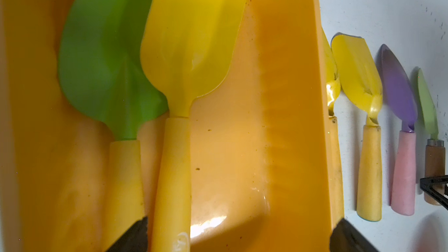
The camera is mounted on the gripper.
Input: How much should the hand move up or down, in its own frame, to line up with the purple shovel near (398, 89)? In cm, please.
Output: 2.3 cm down
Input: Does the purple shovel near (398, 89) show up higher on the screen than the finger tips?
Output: Yes
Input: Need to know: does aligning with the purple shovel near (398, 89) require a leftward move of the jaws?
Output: No
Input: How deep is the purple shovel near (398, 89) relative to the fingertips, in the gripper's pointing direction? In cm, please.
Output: 19.4 cm
